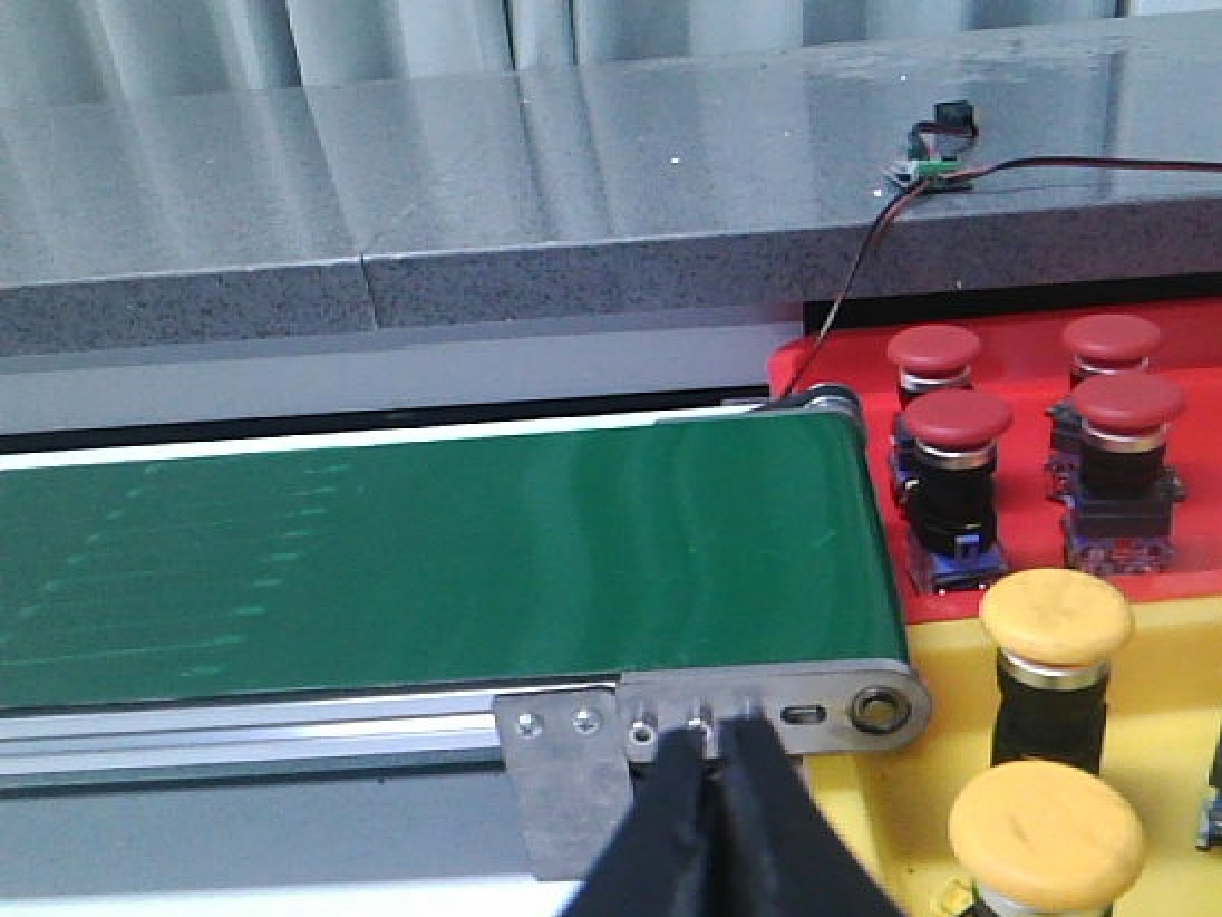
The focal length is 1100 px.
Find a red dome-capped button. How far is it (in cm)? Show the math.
Pixel: (944, 418)
Opposite edges: (904, 420), (1011, 420)
Size in pixels = 1011 - 904 = 107 px
Real size: about 3.6 cm
Distance from the camera = focal length * real size / size in pixels = 1100 * 3.6 / 107 = 37.0 cm
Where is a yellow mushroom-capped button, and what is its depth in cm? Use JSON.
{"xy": [1042, 835], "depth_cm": 22.2}
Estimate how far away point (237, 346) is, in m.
0.592
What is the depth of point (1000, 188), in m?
0.558
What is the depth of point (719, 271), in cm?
54.7
